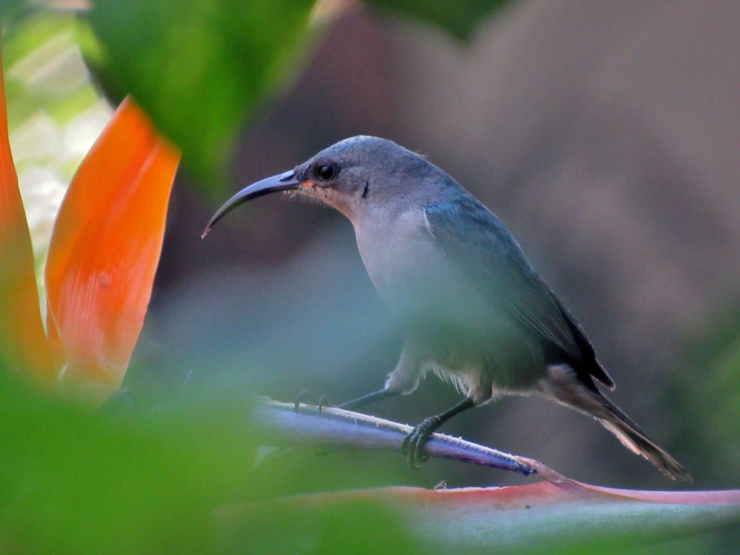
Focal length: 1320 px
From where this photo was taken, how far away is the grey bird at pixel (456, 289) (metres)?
It's 0.296 metres away.
